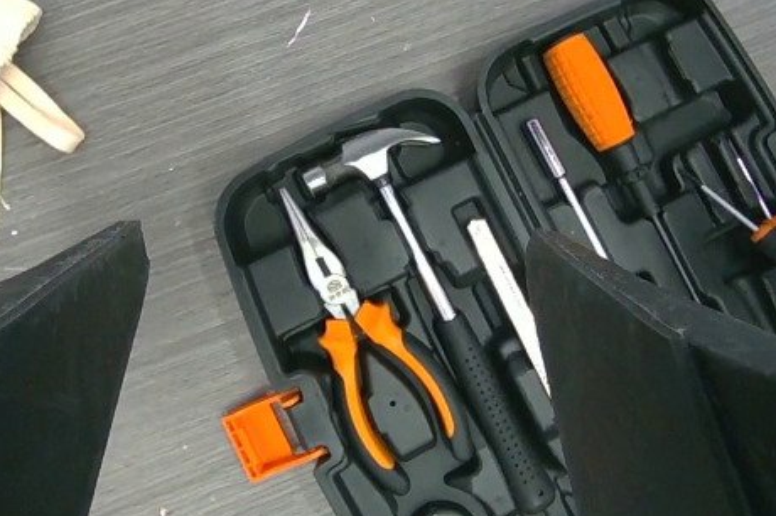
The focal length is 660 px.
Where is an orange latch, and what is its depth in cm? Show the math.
Position in the image: (269, 439)
Opposite edges: (257, 396), (289, 469)
Span in pixels = √((289 − 257)² + (469 − 396)²) = 80 px
Physical span ≈ 3.9 cm
Distance = focal length × physical span / span in pixels = 660 × 3.9 / 80 = 32.2 cm
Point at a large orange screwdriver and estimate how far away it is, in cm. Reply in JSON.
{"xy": [598, 93], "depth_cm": 34.6}
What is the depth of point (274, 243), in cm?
34.3
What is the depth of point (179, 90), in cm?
36.6
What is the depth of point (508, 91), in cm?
36.9
